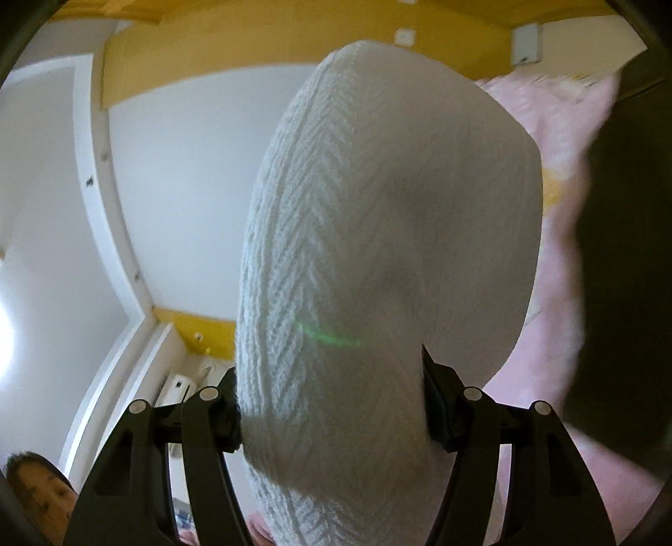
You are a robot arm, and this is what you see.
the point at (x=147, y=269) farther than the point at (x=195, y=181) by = 0.42 m
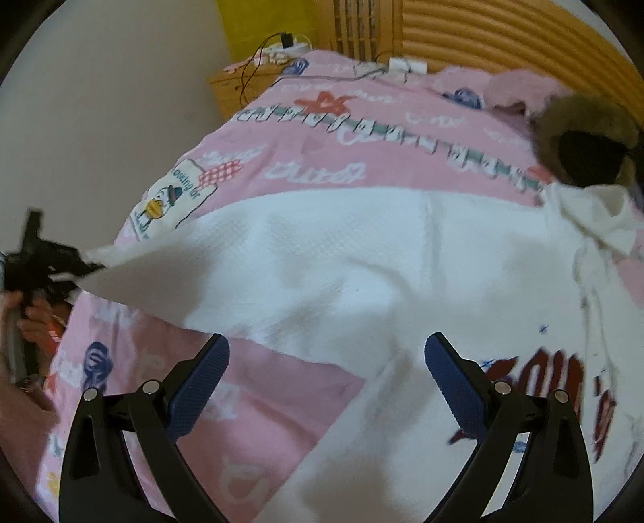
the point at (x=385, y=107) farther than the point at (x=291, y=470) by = 0.28 m
